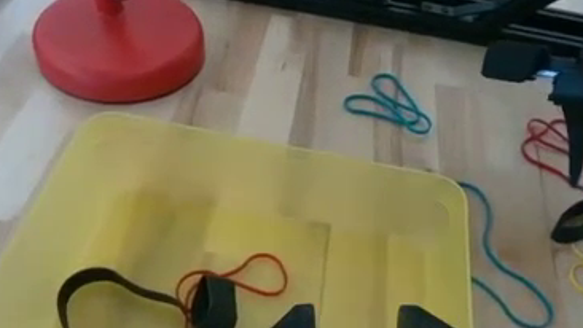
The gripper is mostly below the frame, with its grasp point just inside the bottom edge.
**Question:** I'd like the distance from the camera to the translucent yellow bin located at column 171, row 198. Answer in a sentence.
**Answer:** The z-distance from the camera to the translucent yellow bin is 382 millimetres.

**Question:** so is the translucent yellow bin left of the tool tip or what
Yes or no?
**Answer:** Yes

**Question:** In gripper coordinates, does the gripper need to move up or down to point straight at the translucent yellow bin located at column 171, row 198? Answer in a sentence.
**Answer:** In the end effector's frame, pointing straight at the translucent yellow bin located at column 171, row 198 requires the gripper to move down.

